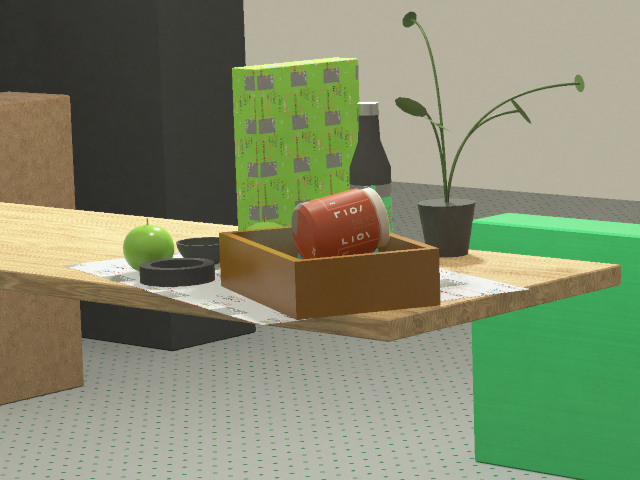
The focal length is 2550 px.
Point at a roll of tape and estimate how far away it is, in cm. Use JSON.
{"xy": [177, 272], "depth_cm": 352.7}
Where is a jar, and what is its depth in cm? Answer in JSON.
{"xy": [341, 224], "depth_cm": 334.1}
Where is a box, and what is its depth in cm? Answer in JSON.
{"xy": [292, 135], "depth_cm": 373.2}
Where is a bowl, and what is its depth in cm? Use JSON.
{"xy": [200, 248], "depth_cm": 368.0}
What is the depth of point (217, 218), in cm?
638.1
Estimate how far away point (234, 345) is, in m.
6.355
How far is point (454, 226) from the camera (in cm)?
369.5
